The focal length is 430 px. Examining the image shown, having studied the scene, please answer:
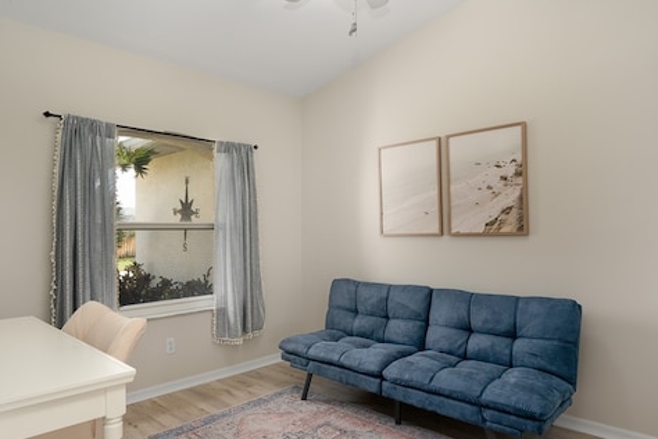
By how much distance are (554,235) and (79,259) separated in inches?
124

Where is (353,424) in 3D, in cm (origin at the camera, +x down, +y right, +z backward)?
(135, 16, -277)

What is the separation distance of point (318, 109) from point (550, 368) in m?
3.03

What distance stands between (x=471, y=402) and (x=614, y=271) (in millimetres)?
1240

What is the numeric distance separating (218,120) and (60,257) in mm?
1715

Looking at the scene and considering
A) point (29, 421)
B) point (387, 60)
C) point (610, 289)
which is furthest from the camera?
point (387, 60)

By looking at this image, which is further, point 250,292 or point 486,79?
point 250,292

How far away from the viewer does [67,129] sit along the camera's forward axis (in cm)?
279

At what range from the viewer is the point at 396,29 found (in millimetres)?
3533

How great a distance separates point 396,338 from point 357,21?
8.00 ft

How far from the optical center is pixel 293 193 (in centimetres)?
439

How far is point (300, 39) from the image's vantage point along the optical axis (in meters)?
3.45

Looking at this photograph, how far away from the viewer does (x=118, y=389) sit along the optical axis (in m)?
1.45

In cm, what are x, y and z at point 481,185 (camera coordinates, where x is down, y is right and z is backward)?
(-24, 110, -317)

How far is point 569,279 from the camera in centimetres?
282

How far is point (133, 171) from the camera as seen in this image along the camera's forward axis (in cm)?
329

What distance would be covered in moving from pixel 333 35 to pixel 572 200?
2.14 m

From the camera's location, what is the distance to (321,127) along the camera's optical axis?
430cm

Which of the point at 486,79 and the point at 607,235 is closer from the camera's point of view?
the point at 607,235

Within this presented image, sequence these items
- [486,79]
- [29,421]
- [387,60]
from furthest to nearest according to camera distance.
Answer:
[387,60] → [486,79] → [29,421]

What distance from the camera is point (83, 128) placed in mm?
2865

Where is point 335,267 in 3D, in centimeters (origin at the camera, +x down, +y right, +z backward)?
(47, 5, -413)
